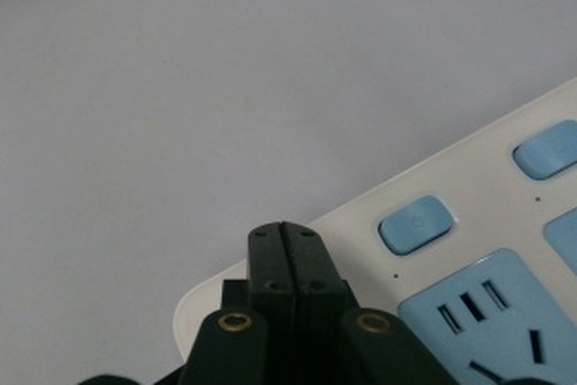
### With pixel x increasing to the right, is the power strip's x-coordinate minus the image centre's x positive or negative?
positive

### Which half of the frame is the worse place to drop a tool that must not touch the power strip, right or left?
right

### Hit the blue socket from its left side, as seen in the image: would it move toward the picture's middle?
no

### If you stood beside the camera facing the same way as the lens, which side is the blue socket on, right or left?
right

